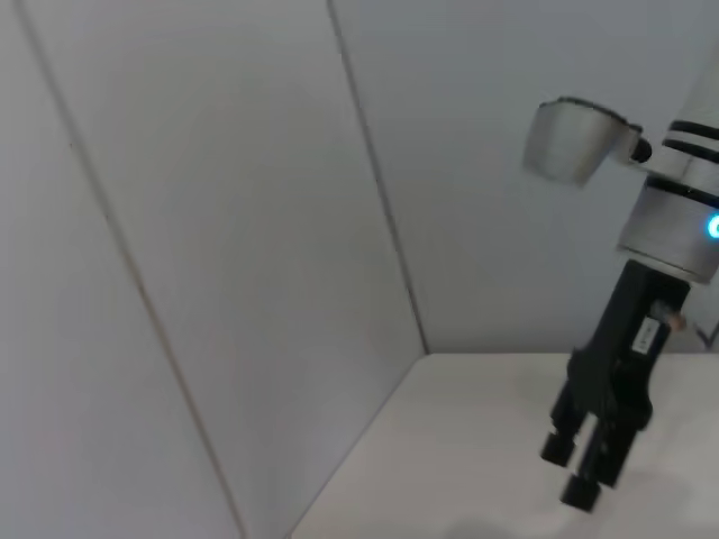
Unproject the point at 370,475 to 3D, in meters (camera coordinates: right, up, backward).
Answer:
(0.018, -0.207, -0.700)

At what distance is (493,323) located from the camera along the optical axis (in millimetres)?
865

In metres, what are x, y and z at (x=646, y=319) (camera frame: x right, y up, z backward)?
(0.179, -0.028, -0.421)

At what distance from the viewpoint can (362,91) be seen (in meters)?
0.79

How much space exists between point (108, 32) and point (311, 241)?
0.923 ft

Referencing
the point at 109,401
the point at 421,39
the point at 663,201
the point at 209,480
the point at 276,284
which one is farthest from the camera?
the point at 421,39

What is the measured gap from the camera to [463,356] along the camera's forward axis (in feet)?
2.91

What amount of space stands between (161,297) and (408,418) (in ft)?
1.21

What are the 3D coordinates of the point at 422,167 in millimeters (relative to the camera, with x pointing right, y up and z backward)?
(84, 124, -808)

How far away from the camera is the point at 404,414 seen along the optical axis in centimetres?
79.1

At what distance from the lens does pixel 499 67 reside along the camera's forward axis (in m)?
0.74

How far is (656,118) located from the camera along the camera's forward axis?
72.1 cm

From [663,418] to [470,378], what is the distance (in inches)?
8.89

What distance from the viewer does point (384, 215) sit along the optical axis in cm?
83.5

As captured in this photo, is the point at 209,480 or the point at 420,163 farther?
the point at 420,163

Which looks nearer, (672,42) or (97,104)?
(97,104)

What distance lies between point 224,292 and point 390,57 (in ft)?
1.17

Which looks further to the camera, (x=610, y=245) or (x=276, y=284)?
(x=610, y=245)

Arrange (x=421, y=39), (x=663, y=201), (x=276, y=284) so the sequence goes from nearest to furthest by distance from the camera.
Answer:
(x=663, y=201), (x=276, y=284), (x=421, y=39)

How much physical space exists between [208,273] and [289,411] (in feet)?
0.55

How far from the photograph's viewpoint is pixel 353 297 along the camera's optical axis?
2.496 feet

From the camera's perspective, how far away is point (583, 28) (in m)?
0.71
